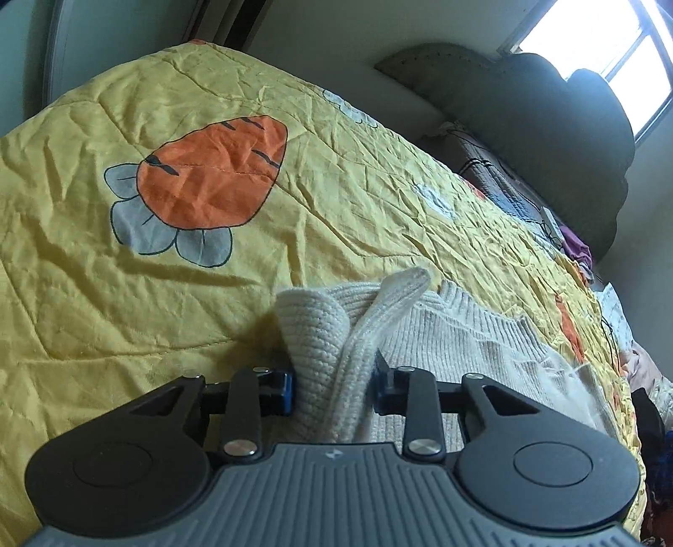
How much farther the cream sweater at [442, 335] is than the yellow quilt at [125, 294] from the camera: 75 mm.
In this photo, of the surface at [174, 327] and the surface at [326, 447], the one closer to the camera is the surface at [326, 447].
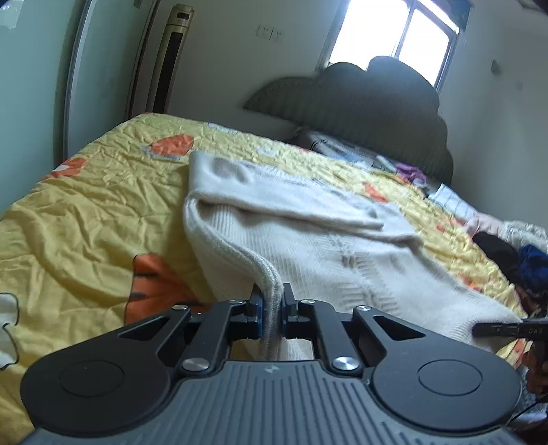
How much farther the cream knitted sweater at [308, 246] is than the yellow quilt at [85, 222] from the camera: 108 mm.
In this photo, of the surface at [223, 28] and the dark headboard at [359, 113], the one closer to the camera is the surface at [223, 28].
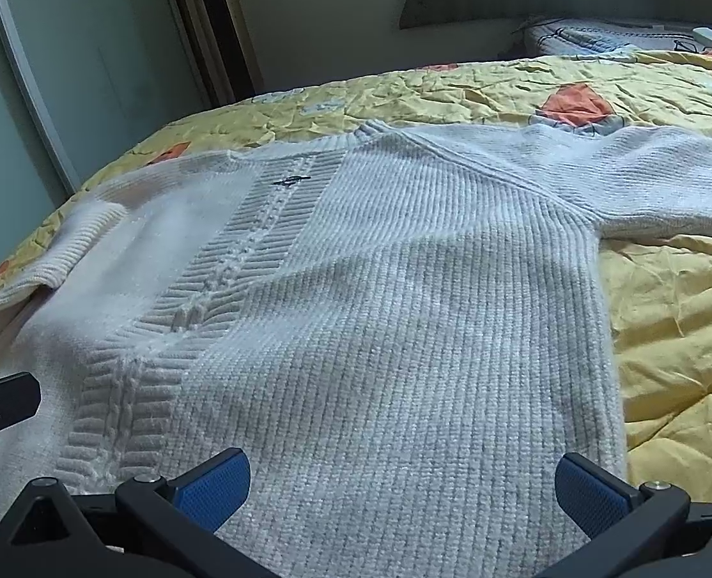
How much farther the surface at [631, 15] is than the surface at [643, 355] from the camera: 978 mm.
In this photo, of the surface at [242, 70] and the surface at [660, 247], the one closer to the camera is the surface at [660, 247].
